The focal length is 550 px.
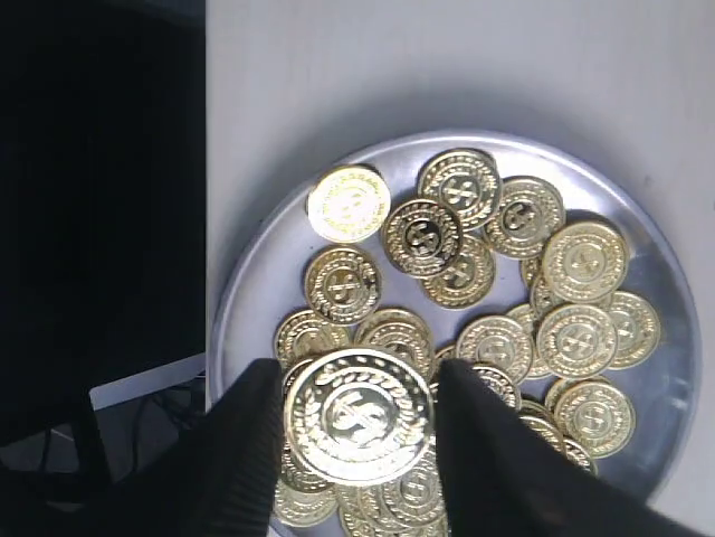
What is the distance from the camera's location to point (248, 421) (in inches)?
3.48

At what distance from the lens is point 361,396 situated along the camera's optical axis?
12.4 centimetres

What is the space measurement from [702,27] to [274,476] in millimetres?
236

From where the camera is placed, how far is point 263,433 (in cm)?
9.8

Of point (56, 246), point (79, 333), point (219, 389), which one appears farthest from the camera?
point (79, 333)

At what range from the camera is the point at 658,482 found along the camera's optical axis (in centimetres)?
24.1

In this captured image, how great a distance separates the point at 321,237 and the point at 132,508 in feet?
0.563

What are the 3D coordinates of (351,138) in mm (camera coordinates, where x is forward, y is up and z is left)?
(229, 45, 2)

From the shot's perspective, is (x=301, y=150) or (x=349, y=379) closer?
(x=349, y=379)

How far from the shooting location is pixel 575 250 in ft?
0.760

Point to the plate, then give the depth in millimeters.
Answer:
(263, 280), 230 millimeters

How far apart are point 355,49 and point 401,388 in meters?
0.150

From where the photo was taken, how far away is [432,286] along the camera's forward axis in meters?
0.239

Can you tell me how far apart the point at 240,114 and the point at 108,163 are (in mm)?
161

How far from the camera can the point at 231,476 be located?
0.247ft

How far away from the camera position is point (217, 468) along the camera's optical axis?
0.075 meters

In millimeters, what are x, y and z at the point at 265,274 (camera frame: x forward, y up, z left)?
(230, -12, 38)

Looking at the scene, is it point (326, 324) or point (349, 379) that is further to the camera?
point (326, 324)
